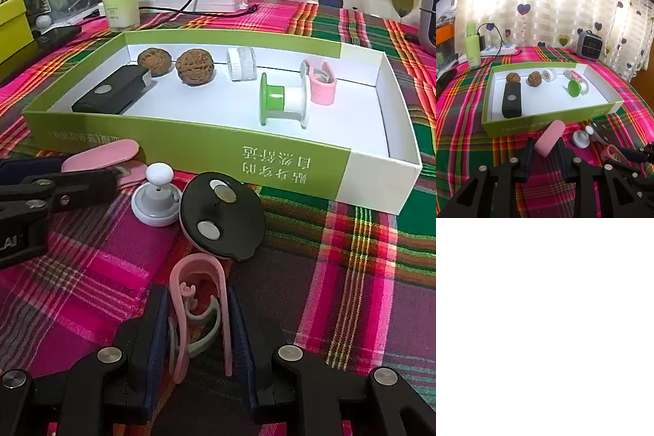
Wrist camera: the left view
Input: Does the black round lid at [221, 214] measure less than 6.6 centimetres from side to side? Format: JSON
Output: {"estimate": true}
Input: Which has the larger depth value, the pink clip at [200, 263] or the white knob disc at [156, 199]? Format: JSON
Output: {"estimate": "white knob disc"}
